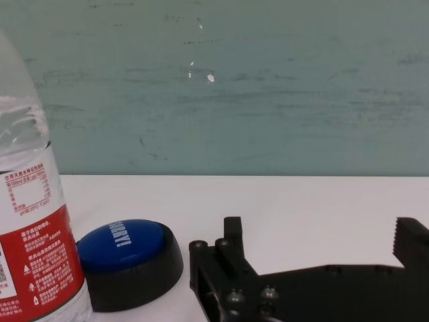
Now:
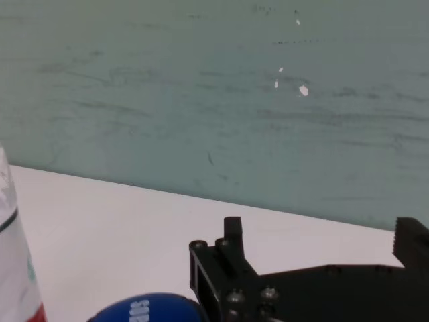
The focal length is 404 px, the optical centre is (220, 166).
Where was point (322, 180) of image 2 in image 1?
[231, 146]
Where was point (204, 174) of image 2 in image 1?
[137, 154]
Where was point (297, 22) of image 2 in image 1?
[200, 26]
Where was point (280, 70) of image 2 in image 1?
[191, 63]
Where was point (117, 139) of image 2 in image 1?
[54, 135]
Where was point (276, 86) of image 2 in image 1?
[190, 77]
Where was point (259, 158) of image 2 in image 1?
[182, 135]
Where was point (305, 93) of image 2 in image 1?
[212, 80]
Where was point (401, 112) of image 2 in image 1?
[279, 88]
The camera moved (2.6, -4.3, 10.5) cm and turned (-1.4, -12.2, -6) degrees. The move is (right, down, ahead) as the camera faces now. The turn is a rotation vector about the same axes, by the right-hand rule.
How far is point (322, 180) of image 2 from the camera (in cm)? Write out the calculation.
Match in image 1: (231, 146)
Lens distortion: small
Without the rotation = (231, 146) rotated by (1.4, 12.2, 6) degrees = (322, 141)
Shift in y = 141 − 180 = -39 px
Pixels from centre = 141 − 166 = -25 px
Depth = (focal length × move down − pixels from centre × move ahead) ÷ shift = (404 × (-4.3) − (-25) × 10.5) ÷ (-39) = (-1737.2 − (-262.5)) ÷ (-39) = -1474.7 ÷ (-39) = 37.8 cm
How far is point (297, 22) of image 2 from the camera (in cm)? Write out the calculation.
Match in image 1: (200, 26)
Lens distortion: small
Without the rotation = (200, 26) rotated by (1.4, 12.2, 6) degrees = (302, 16)
Shift in y = 16 − 22 = -6 px, too small to triangulate
Depth by eye ≈ 34.7 cm
